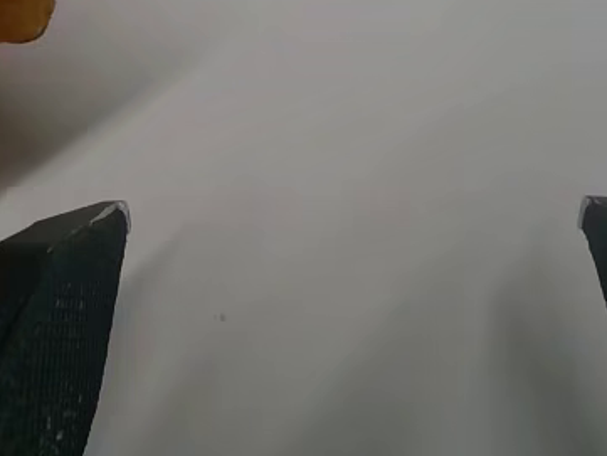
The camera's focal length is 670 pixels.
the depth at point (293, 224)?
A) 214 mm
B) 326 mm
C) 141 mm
C
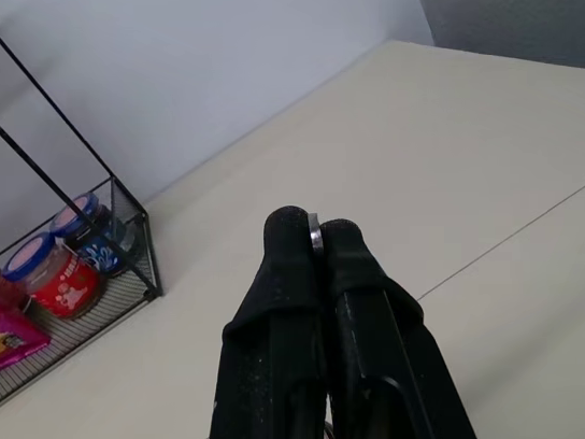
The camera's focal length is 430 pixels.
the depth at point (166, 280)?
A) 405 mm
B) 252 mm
A
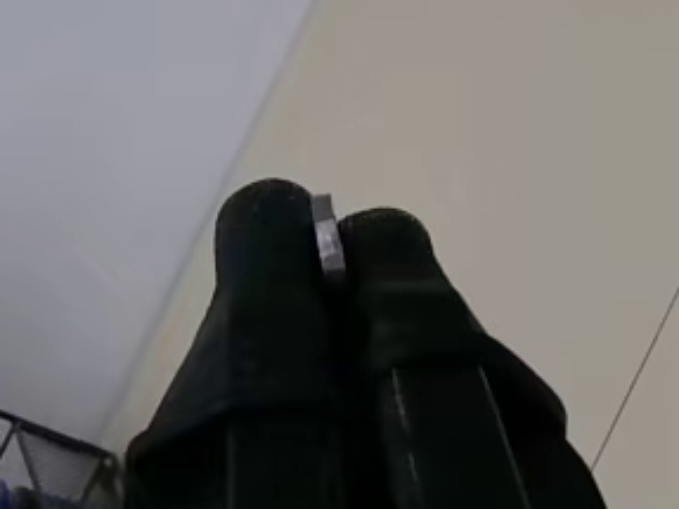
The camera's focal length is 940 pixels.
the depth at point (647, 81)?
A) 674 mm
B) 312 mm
B
